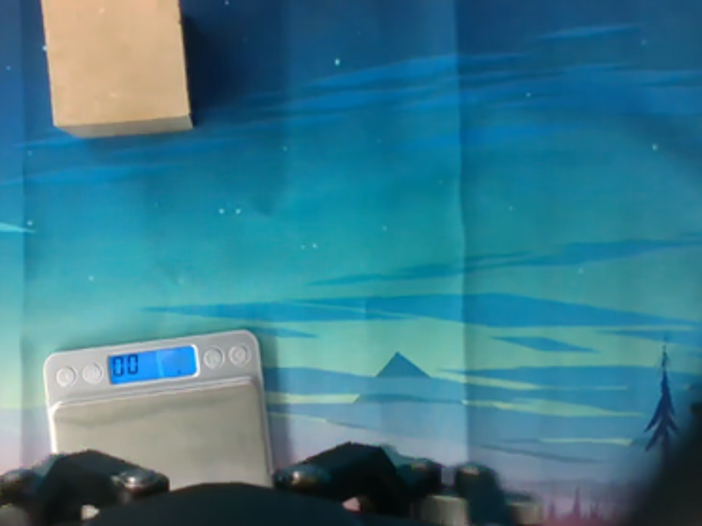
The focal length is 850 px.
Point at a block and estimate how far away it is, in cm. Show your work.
Position in the image: (114, 34)
Edge pixels: (49, 66), (183, 52)
Size in the image = √((183 − 49)² + (66 − 52)²) = 135 px
True size ≈ 5.8 cm
Depth = focal length × true size / size in the image = 850 × 5.8 / 135 = 36.5 cm
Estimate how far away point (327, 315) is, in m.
0.43
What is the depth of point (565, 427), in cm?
43.1
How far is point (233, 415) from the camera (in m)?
0.42
